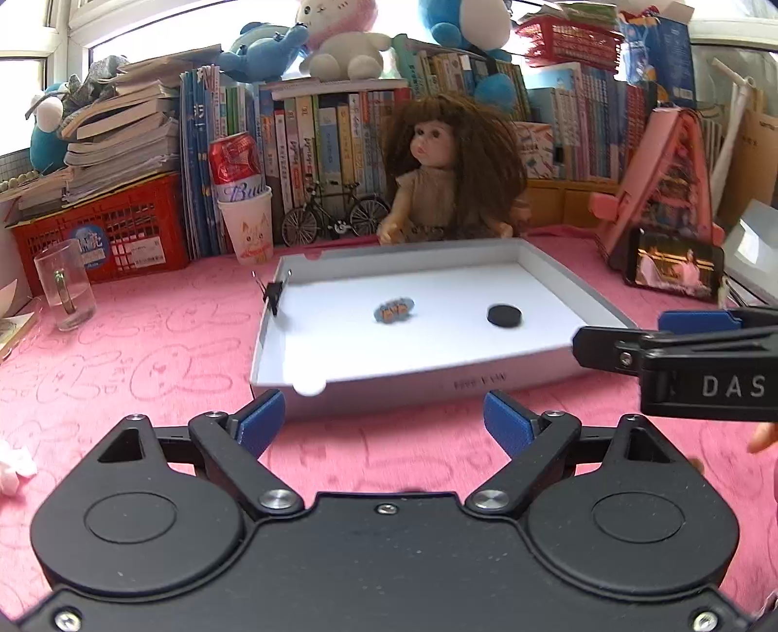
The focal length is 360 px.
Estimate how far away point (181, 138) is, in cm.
43.1
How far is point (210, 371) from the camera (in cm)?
27.6
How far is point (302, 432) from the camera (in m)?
0.220
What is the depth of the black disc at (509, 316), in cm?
34.0
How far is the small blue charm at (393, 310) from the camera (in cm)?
34.2
